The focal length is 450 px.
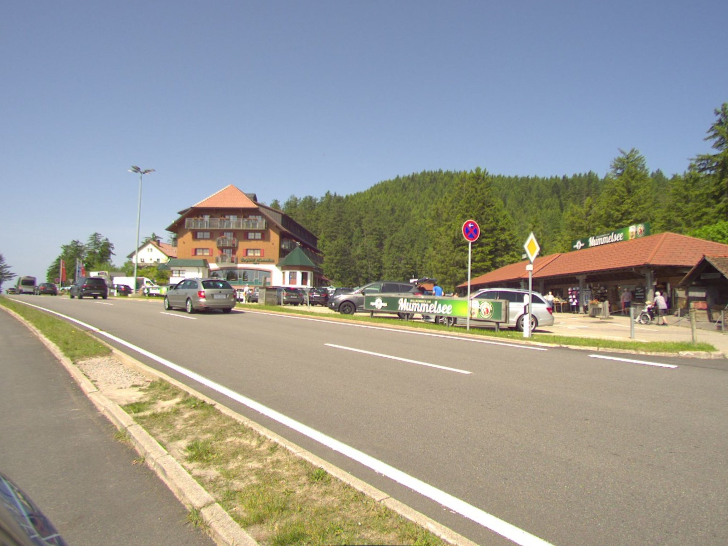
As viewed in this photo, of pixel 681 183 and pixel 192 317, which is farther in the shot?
pixel 681 183

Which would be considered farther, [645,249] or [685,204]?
[685,204]

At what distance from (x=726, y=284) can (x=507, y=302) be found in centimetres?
1926

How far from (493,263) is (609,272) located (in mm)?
40302

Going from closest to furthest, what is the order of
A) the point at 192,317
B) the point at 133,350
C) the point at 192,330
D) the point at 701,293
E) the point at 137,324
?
the point at 133,350, the point at 192,330, the point at 137,324, the point at 192,317, the point at 701,293

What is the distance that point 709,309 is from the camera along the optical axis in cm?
2431

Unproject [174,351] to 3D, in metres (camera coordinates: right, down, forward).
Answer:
(-3.78, 1.53, 9.19)

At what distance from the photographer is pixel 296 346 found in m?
9.94

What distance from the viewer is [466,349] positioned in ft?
31.8

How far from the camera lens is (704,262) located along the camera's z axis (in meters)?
23.9

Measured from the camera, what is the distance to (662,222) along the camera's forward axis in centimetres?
6894

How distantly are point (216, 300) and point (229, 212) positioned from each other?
65.8 metres

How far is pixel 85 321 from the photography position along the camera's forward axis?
15.5 m

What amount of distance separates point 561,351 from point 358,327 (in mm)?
6664

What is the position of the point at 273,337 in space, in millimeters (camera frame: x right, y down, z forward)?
(-2272, 1590, 11498)

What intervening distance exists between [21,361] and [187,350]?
2.73 meters

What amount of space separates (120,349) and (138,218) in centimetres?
3333

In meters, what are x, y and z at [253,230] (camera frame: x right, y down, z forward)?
(-18.89, -7.07, 77.88)

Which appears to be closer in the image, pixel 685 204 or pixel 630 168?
pixel 630 168

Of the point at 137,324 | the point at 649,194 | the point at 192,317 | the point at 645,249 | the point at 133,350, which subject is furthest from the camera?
the point at 649,194

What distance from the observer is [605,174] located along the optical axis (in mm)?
64861

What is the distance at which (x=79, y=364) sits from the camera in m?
8.04

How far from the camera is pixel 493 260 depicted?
70.1m
